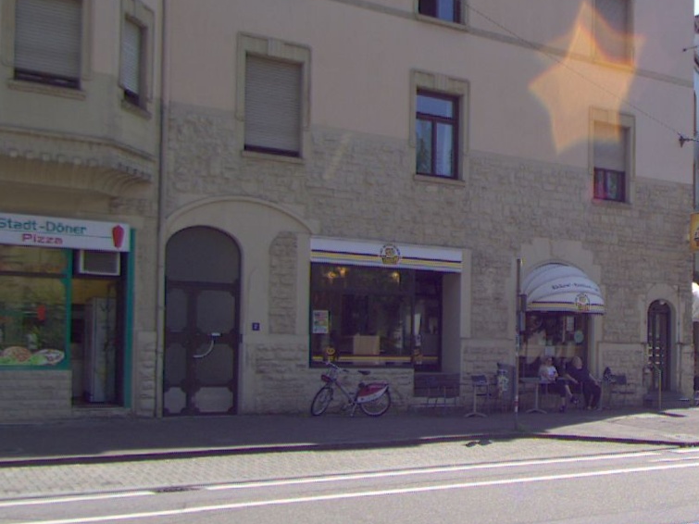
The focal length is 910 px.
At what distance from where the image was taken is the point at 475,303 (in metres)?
21.2

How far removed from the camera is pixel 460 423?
16458 millimetres

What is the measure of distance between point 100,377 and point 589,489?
1251 cm

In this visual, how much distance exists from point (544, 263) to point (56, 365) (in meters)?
10.7

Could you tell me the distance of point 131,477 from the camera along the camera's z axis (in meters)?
11.5

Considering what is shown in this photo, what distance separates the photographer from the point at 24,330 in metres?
20.6

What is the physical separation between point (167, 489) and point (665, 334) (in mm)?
16954

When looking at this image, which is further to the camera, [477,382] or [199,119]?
[477,382]

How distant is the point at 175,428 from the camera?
15.2 m

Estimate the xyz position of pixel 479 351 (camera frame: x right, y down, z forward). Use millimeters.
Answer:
(3004, 1974, 21061)

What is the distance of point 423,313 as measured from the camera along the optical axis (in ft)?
72.7

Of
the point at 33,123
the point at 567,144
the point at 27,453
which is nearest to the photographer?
the point at 27,453

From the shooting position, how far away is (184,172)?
743 inches

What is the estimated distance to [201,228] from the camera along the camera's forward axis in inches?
754

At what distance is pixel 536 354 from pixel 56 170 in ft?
35.0

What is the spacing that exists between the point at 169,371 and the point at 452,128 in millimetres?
8285

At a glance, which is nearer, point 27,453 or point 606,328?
point 27,453

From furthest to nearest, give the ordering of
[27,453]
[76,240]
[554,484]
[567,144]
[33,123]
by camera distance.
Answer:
[567,144] → [76,240] → [33,123] → [27,453] → [554,484]

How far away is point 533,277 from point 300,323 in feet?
18.5

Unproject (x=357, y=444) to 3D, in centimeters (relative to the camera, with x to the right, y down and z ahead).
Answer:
(15, 276, 1452)

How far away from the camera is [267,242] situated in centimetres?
1938

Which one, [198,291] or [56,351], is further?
[198,291]

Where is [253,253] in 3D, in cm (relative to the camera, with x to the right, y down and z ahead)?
(-182, -14, 1925)
